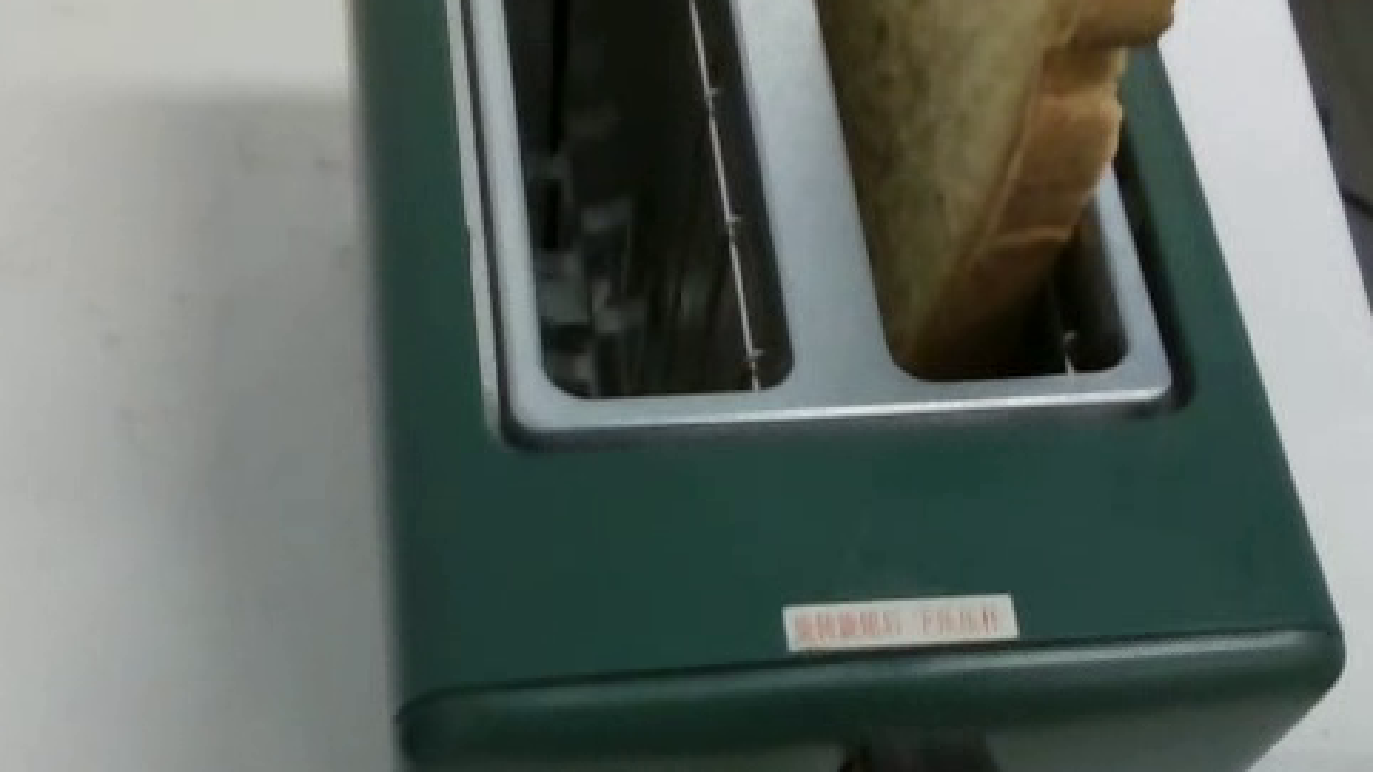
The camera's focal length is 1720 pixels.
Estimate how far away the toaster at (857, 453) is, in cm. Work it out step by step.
Actual size ≈ 12.1 cm
Opposite edges: (385, 481), (1275, 430)
Size in pixels = √((1275 - 385)² + (481 - 430)²) = 891 px
Depth = focal length × actual size / size in pixels = 1720 × 12.1 / 891 = 23.4 cm
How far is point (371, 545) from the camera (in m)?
0.393
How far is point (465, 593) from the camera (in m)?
0.215
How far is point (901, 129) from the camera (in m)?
0.279
